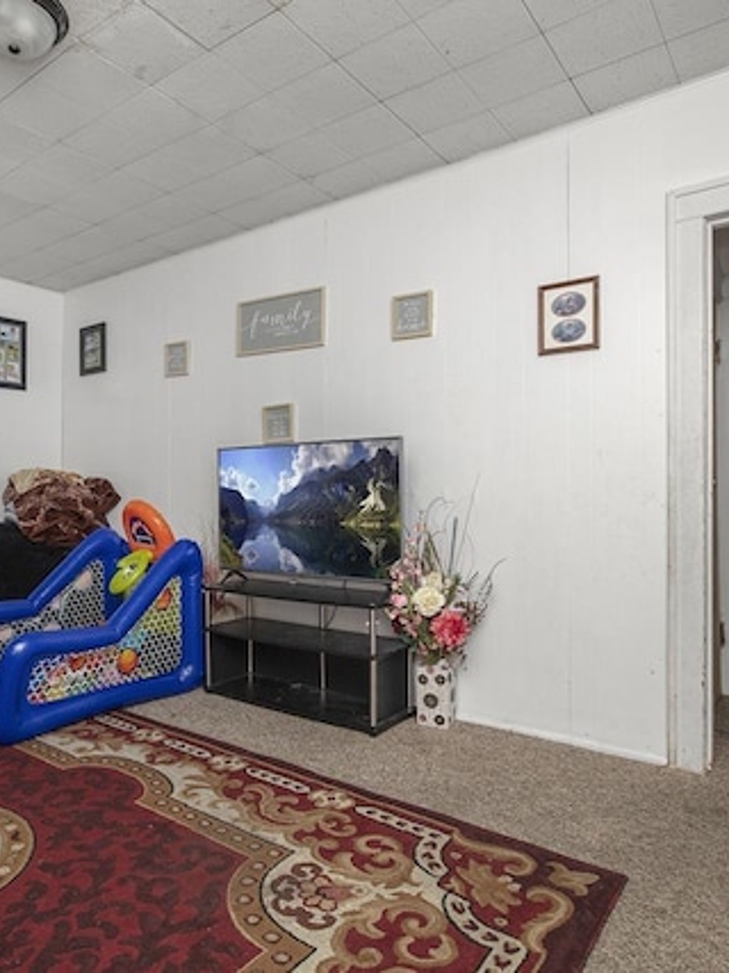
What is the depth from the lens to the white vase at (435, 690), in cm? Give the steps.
Opposite edges: (443, 659), (443, 729)
Actual size across the line of sight ≈ 30.3 cm
Size in pixels = 729 − 659 = 70 px
Focal length ≈ 690 px
Depth = focal length × actual size ÷ size in pixels = 690 × 30.3 ÷ 70 = 298.7 cm
